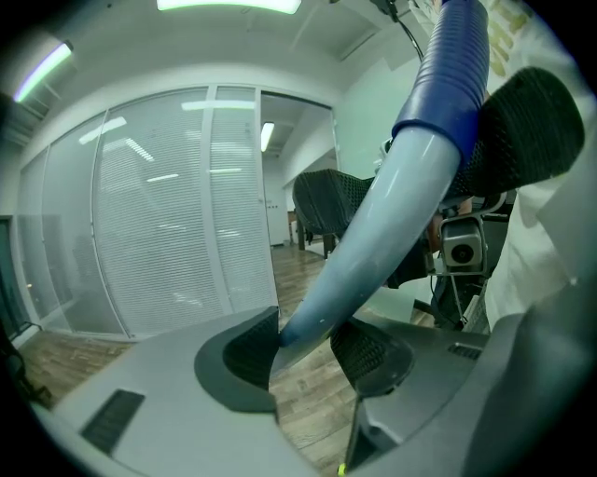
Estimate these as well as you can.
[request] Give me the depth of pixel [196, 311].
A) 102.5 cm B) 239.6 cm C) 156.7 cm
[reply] A
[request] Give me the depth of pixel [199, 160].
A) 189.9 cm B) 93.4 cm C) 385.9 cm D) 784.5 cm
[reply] B
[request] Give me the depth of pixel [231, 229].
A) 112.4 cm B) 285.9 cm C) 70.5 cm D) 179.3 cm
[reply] A
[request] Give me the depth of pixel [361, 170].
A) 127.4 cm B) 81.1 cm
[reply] A
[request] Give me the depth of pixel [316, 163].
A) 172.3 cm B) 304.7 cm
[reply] B
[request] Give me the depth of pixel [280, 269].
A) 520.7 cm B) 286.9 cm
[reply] B
